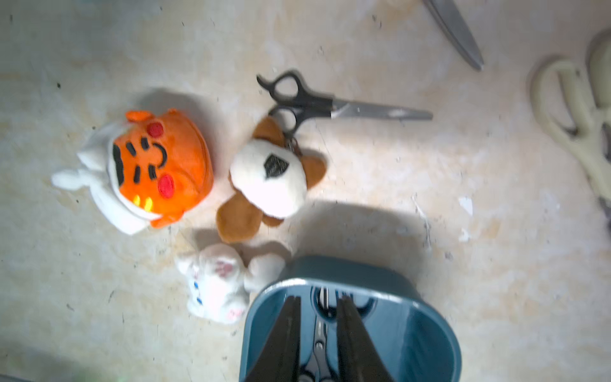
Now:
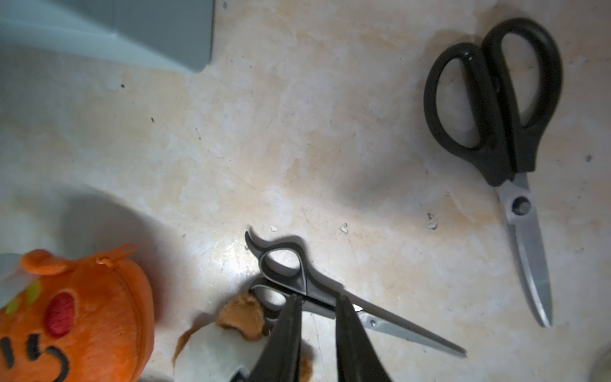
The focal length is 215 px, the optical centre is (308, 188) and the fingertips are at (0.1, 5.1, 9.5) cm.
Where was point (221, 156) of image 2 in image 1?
[230, 31]
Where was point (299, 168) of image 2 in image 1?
[280, 19]
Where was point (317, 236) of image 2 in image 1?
[304, 64]
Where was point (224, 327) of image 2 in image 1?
[256, 137]
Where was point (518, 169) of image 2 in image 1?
out of view
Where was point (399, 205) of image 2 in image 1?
[352, 17]
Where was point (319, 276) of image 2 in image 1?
[314, 93]
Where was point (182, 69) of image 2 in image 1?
out of view
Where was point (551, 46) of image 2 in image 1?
out of view
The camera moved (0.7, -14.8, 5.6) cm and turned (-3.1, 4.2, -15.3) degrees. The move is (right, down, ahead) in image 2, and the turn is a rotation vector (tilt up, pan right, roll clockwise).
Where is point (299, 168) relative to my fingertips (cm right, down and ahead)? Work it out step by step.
Same point in image 1: (280, 19)
Lens distortion: small, but non-square pixels can throw off triangulation
Estimated depth ≈ 13.3 cm
Right of the camera = (x - centre x) × depth / focal length = (299 - 308) × 13.3 / 215 = -0.6 cm
Down from the camera = (y - centre y) × depth / focal length = (168 - 188) × 13.3 / 215 = -1.2 cm
From the fingertips = (right, down, depth) - fingertips = (-0.6, -1.2, 13.3) - (0.1, 5.1, 9.5) = (-0.7, -6.3, 3.8) cm
If I closed now, would that point be between the fingertips? no
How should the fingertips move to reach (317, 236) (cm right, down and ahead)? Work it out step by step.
Same point in image 1: (304, 64)
Lens distortion: small
With the camera's turn undone = (304, 64) rotated by (3.1, -4.2, 15.3) degrees = (324, 50)
Shift in y = 50 - 236 = -186 px
Pixels from centre = 50 - 188 = -138 px
Depth = (focal length × move down - pixels from centre × move ahead) / shift = (215 × (-14.8) - (-138) × 5.6) / (-186) = (-3182 - (-772.8)) / (-186) = -2409.2 / (-186) = 13.0 cm
Right of the camera ≈ 0.6 cm
Down from the camera ≈ 2.7 cm
From the fingertips = (right, down, depth) - fingertips = (0.6, 2.7, 13.0) - (0.1, 5.1, 9.5) = (0.5, -2.4, 3.5) cm
If I closed now, would that point be between the fingertips? no
